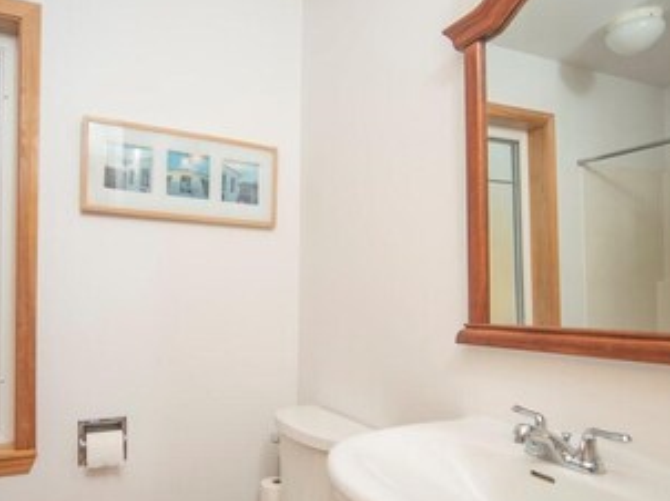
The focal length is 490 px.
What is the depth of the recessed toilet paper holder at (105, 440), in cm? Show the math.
Edge pixels: (102, 418), (102, 470)
Actual size ~ 18.1 cm
Size in the image = 470 - 418 = 52 px
Depth = focal length * actual size / size in the image = 490 * 18.1 / 52 = 170.6 cm
